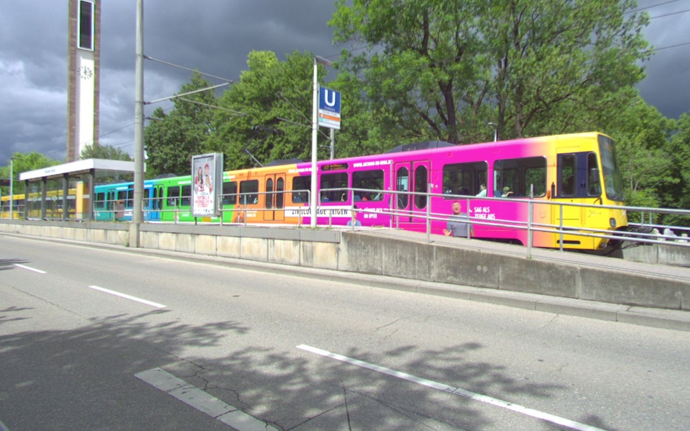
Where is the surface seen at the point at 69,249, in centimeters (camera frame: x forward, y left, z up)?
(1706, 1051, -128)

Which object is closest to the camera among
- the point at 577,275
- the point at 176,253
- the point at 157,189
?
the point at 577,275

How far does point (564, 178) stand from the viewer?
11826mm

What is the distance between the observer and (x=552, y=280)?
22.2ft

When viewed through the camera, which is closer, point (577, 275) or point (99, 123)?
point (577, 275)

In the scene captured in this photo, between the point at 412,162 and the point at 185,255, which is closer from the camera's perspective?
the point at 185,255

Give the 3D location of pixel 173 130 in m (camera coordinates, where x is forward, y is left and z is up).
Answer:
(33.79, 13.06, 6.31)

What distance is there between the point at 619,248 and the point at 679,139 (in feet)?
175

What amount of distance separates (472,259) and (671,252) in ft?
29.1

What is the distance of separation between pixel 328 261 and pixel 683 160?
58600mm

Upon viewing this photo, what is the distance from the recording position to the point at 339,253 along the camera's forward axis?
9.63m

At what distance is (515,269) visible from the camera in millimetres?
7145

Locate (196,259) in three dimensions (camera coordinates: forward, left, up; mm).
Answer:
(12491, 4149, -1199)

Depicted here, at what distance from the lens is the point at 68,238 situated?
21.3 m

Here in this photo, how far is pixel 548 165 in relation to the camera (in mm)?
14358

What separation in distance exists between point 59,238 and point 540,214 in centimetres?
2196

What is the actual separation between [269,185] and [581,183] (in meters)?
13.0

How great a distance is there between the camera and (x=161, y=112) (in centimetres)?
3618

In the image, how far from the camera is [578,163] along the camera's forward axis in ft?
38.2

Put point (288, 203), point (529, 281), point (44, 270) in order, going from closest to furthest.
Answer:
point (529, 281) < point (44, 270) < point (288, 203)

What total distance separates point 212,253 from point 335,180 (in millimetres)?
8904

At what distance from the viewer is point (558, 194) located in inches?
472

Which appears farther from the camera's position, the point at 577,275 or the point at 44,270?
the point at 44,270
